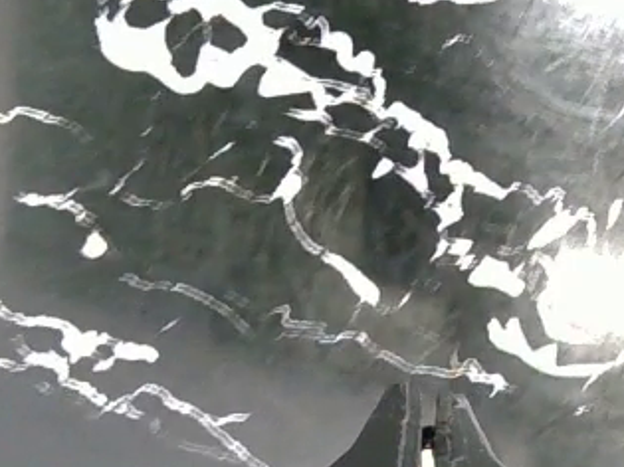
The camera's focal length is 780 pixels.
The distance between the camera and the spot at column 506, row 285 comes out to 8 inches.
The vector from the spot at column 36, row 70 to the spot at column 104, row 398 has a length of 4 inches.
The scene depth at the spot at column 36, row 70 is 8 inches.
